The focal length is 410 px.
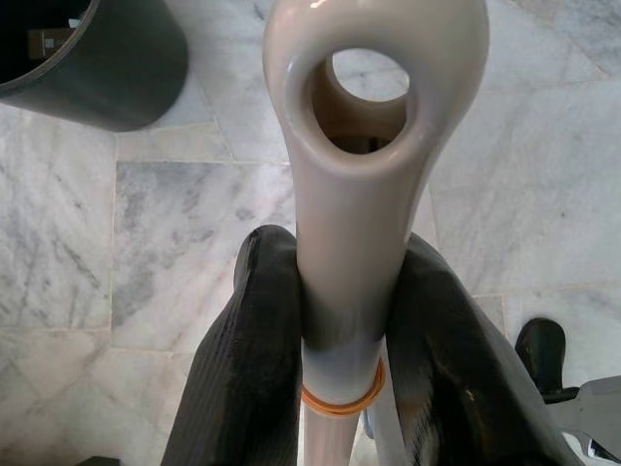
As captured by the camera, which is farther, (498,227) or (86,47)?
(498,227)

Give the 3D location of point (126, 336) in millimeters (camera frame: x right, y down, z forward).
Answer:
(-325, 183, 720)

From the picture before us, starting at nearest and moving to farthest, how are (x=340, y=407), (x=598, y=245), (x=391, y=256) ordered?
(x=391, y=256)
(x=340, y=407)
(x=598, y=245)

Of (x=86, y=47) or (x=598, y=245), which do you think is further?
(x=598, y=245)

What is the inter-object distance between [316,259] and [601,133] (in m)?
0.749

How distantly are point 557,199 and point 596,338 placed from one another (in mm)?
229

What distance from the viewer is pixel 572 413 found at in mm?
476

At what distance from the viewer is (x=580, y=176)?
642 millimetres

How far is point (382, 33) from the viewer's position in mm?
70

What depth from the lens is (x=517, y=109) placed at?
647 mm

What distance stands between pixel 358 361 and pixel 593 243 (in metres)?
0.699

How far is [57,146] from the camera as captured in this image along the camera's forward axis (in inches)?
28.53

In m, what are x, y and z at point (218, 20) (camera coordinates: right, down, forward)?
(-0.157, -0.364, 0.693)

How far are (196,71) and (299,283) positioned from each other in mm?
709

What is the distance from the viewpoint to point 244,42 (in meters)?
0.689

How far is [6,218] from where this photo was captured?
737 millimetres

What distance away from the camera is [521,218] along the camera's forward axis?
2.122 ft

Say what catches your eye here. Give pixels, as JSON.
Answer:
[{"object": "broom handle", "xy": [364, 142]}]
